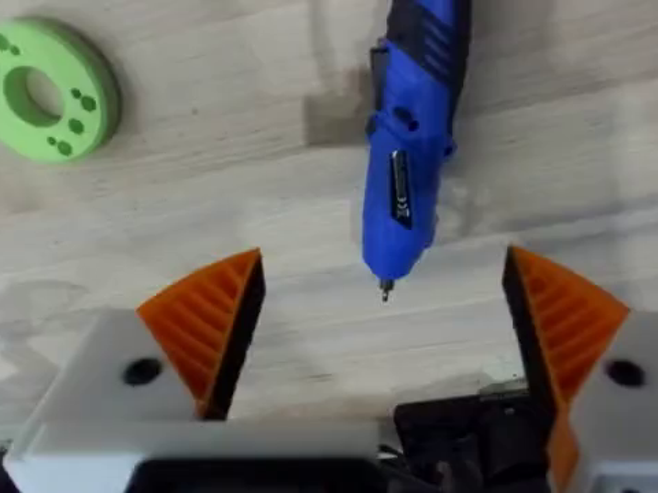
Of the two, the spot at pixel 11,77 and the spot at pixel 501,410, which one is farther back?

spot at pixel 501,410

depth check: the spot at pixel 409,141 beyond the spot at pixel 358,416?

nope

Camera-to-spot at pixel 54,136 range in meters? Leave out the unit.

0.341

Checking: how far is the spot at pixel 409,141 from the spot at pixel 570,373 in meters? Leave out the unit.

0.164

